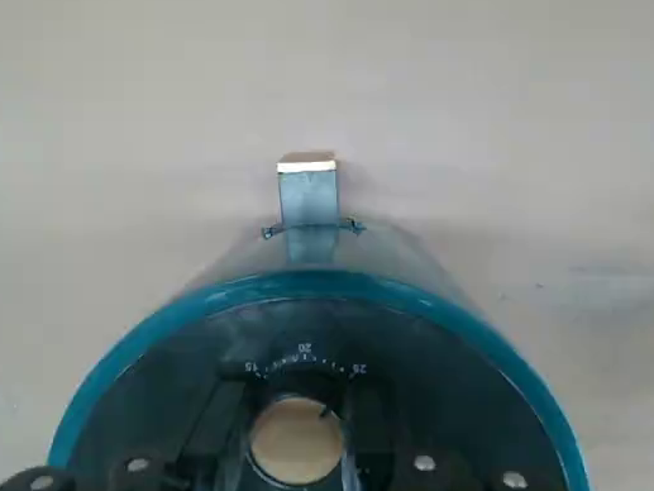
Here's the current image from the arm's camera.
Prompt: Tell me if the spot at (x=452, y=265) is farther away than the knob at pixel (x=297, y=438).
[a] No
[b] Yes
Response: [b] Yes

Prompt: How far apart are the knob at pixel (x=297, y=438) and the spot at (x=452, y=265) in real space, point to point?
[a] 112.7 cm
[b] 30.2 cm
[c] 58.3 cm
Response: [b] 30.2 cm

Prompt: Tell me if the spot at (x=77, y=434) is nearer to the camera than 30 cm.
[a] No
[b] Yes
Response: [b] Yes

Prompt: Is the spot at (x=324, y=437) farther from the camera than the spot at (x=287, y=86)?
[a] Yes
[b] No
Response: [b] No

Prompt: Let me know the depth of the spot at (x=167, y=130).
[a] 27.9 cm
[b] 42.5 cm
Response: [b] 42.5 cm

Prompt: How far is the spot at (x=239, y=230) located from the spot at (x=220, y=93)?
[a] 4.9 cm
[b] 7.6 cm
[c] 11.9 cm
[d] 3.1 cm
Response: [c] 11.9 cm

